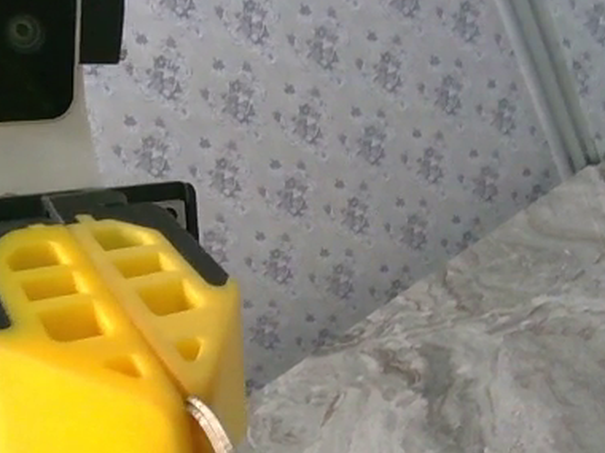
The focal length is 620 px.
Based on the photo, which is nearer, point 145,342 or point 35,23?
point 145,342

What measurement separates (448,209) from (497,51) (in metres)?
0.201

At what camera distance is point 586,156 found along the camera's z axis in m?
0.854

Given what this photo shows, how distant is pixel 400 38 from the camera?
0.766 metres

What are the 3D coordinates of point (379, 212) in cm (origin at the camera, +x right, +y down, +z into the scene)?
(9.5, -1.6, 80.1)

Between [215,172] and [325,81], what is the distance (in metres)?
0.166

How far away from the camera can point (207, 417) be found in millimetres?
93

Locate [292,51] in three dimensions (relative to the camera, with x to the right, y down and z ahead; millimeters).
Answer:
(-14, -197, 726)

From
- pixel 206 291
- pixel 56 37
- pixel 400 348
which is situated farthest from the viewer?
pixel 400 348

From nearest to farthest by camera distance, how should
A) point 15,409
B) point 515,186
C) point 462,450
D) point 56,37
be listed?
point 15,409, point 56,37, point 462,450, point 515,186

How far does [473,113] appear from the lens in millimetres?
817

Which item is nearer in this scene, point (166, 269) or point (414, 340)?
point (166, 269)

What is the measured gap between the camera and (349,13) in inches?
29.14

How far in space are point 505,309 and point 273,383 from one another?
0.274m

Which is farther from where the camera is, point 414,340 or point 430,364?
point 414,340

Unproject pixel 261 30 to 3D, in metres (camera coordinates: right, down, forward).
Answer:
(-0.047, -0.216, 0.710)

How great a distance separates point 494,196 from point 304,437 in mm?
427

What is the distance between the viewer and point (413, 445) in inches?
21.22

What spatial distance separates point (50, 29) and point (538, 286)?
599 millimetres

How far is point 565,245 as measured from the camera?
0.691m

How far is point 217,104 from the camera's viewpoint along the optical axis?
0.709 metres

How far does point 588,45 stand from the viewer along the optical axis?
76.3 cm

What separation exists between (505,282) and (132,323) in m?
0.629
